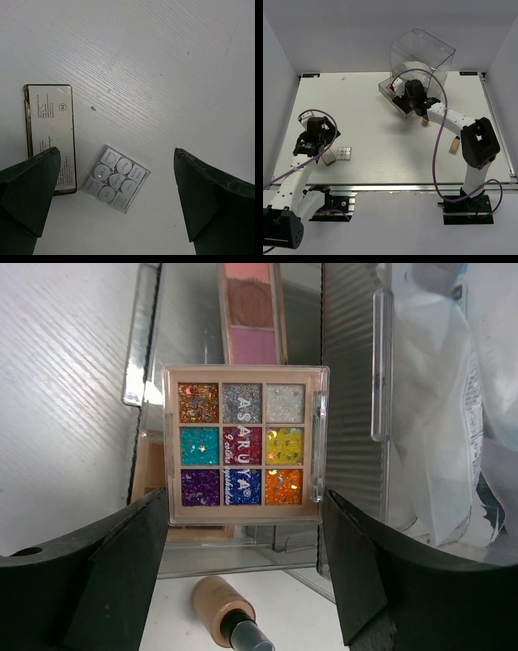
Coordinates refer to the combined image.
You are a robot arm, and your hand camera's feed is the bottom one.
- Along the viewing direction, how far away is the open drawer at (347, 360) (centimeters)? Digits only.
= 17.2
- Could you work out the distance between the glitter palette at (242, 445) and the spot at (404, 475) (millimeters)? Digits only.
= 98
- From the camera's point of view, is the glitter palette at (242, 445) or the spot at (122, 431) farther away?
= spot at (122, 431)
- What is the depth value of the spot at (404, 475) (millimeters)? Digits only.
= 180
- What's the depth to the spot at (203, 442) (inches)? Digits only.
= 5.7
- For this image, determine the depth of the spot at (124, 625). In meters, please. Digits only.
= 0.099
